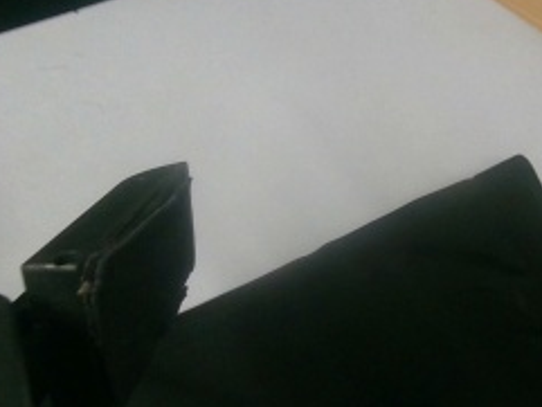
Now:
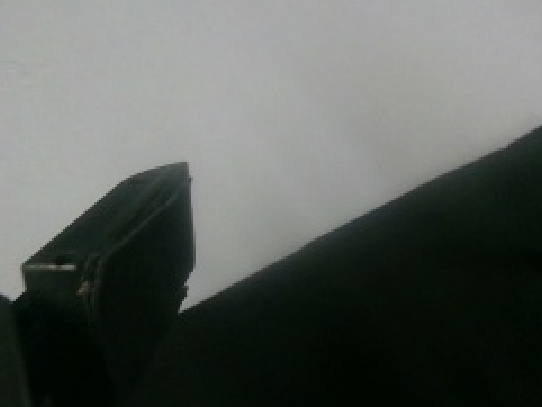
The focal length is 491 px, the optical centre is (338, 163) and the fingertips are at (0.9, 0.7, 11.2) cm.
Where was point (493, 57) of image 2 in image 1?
[466, 109]
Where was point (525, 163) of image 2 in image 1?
[488, 189]
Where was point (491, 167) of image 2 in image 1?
[462, 191]
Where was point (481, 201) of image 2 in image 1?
[449, 217]
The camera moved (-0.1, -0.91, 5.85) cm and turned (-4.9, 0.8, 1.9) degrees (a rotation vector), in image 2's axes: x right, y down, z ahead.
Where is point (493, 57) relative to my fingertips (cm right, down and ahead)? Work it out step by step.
Match in image 1: (466, 109)
Lens distortion: small
Without the rotation = (466, 109) rotated by (4.9, -0.8, -1.9) degrees = (458, 62)
Disparity in x = 458 - 493 = -35 px
Pixels from centre = 458 - 338 = 120 px
Depth = (focal length × move right - pixels from centre × move ahead) / disparity = (491 × (-0.1) - 120 × 5.85) / (-35) = (-49.1 - 702) / (-35) = -751.1 / (-35) = 21.5 cm
Right of the camera = (x - centre x) × depth / focal length = (493 - 338) × 21.5 / 491 = 6.8 cm
Down from the camera = (y - centre y) × depth / focal length = (57 - 163) × 21.5 / 491 = -4.6 cm
Offset = (right, down, depth) - fingertips = (6.8, -4.6, 21.5) - (0.9, 0.7, 11.2) = (5.9, -5.3, 10.3) cm
Between the fingers? no
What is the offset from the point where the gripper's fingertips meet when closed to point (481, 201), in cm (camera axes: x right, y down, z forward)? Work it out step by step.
Match in image 1: (449, 217)
Lens distortion: small
Without the rotation = (449, 217) rotated by (4.9, -0.8, -1.9) degrees = (442, 171)
Disparity in x = 442 - 481 = -39 px
Pixels from centre = 442 - 338 = 104 px
Depth = (focal length × move right - pixels from centre × move ahead) / disparity = (491 × (-0.1) - 104 × 5.85) / (-39) = (-49.1 - 608.4) / (-39) = -657.5 / (-39) = 16.9 cm
Right of the camera = (x - centre x) × depth / focal length = (481 - 338) × 16.9 / 491 = 4.9 cm
Down from the camera = (y - centre y) × depth / focal length = (201 - 163) × 16.9 / 491 = 1.3 cm
Offset = (right, down, depth) - fingertips = (4.9, 1.3, 16.9) - (0.9, 0.7, 11.2) = (4.0, 0.6, 5.7) cm
Between the fingers? no
